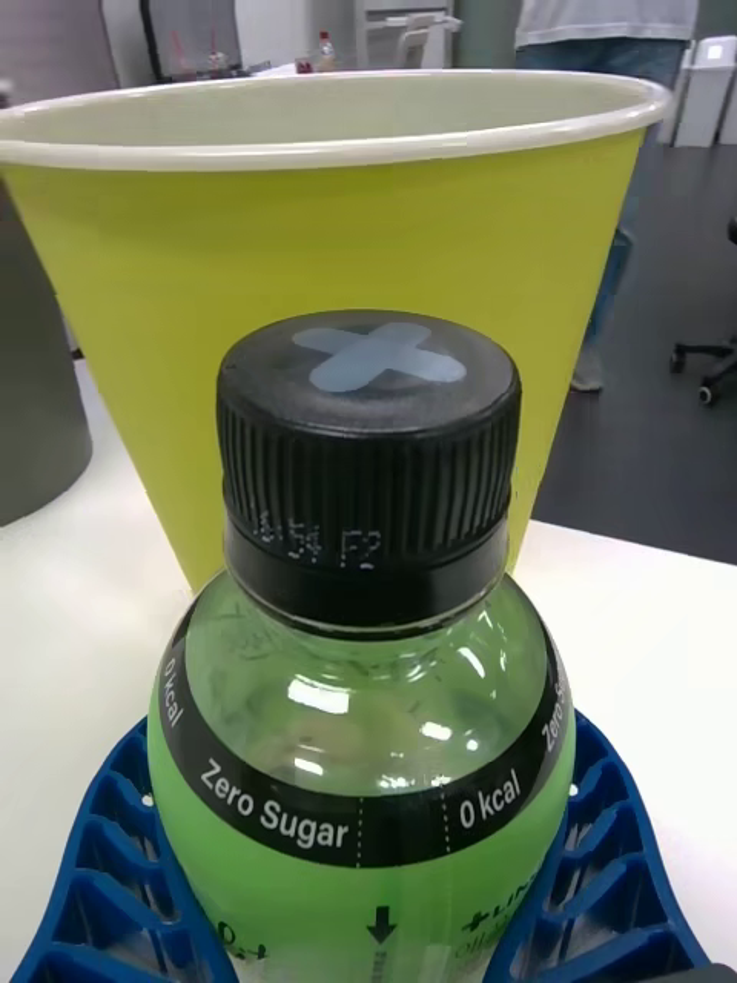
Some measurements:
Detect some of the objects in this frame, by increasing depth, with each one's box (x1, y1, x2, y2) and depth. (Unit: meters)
- yellow paper cup: [0, 71, 668, 587], 0.133 m
- white trash bin: [676, 35, 737, 147], 4.133 m

